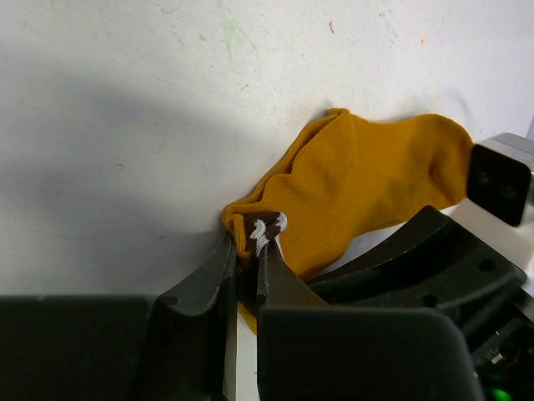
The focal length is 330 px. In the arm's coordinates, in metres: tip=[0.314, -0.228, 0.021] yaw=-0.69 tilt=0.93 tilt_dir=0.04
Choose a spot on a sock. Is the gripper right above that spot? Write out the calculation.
Sock: pixel (355, 175)
Where the gripper would land: (236, 233)
Error right in the picture ≈ 0.087 m
Error up in the picture ≈ 0.016 m
Picture right, in the arm's axes = (cos(yaw), sin(yaw)) = (cos(-0.69), sin(-0.69)) = (0.771, -0.637)
Picture up, in the arm's axes = (-sin(yaw), cos(yaw)) = (0.637, 0.771)
Move = error right * picture right + error up * picture up = 0.087 * (0.771, -0.637) + 0.016 * (0.637, 0.771) = (0.077, -0.043) m
Target = tip + move = (0.314, -0.228) + (0.077, -0.043) = (0.391, -0.271) m
Length of the move = sqrt(0.077^2 + (-0.043)^2) = 0.088 m
Lined up (within 0.02 m)? 0.088 >= 0.02, so no
